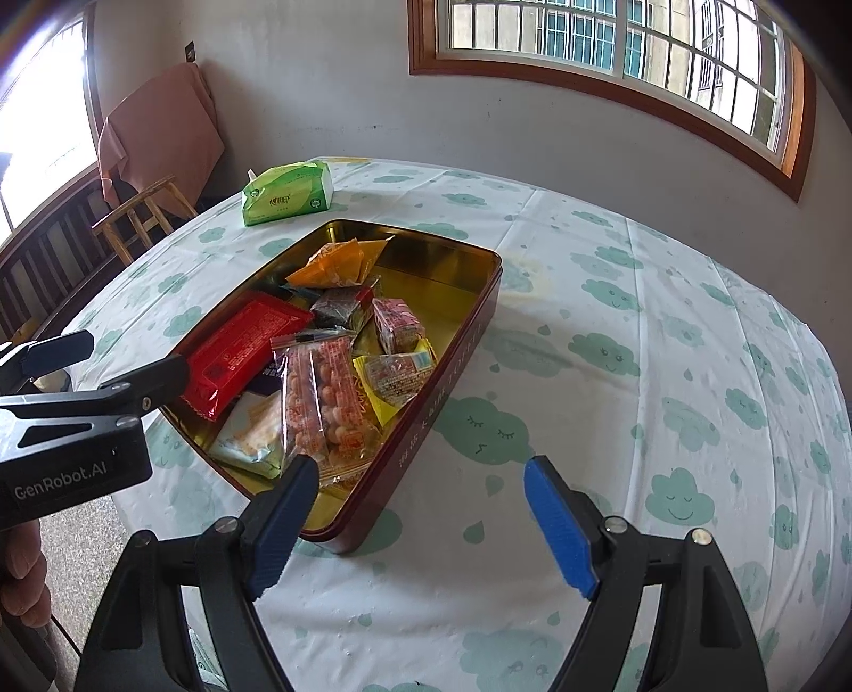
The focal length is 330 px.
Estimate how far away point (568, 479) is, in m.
0.178
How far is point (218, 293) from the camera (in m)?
0.310
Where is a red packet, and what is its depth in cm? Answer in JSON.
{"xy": [239, 352], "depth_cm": 20.3}
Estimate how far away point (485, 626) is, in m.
0.127
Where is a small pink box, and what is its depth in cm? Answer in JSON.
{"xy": [396, 322], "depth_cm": 21.1}
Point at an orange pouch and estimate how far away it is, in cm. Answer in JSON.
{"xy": [335, 260], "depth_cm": 23.6}
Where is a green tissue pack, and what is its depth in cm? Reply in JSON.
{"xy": [287, 194], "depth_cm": 39.0}
